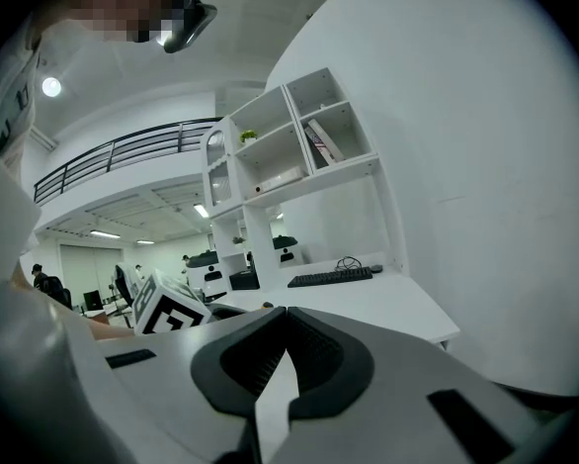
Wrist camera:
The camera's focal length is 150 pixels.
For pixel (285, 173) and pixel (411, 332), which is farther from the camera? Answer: Pixel (285, 173) is further away.
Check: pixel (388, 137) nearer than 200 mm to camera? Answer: no
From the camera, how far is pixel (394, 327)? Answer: Pixel (394, 327) sits about 274 mm away.
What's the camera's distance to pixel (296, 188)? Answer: Its depth is about 674 mm.
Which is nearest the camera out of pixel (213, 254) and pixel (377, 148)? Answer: Pixel (377, 148) is closer.
